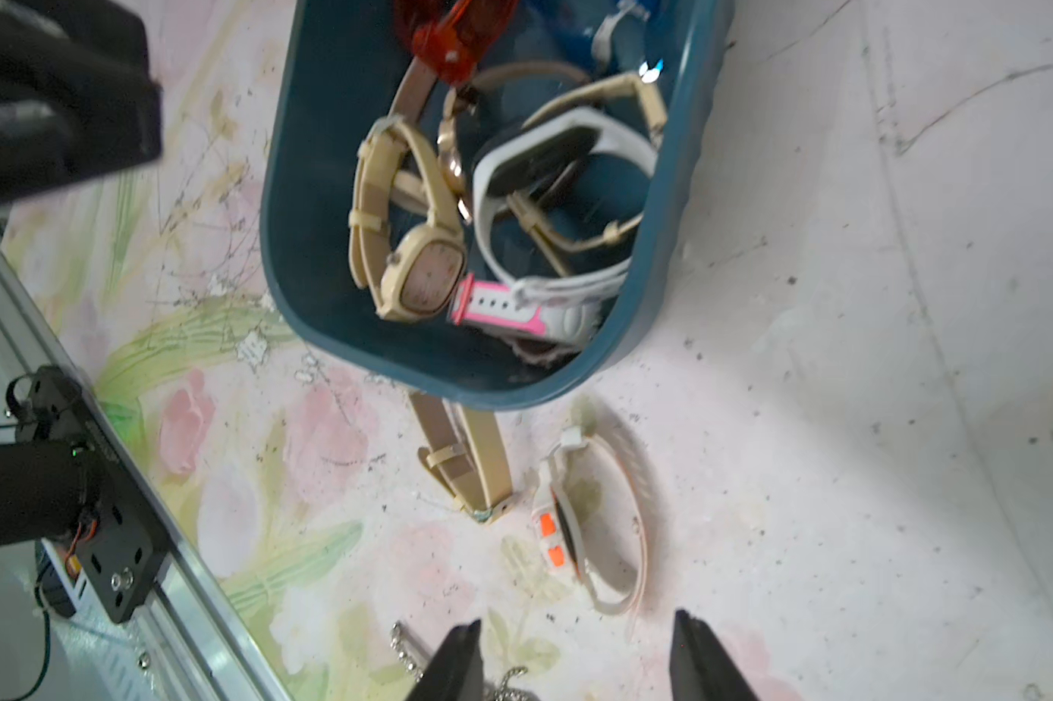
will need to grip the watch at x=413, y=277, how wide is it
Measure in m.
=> 0.043
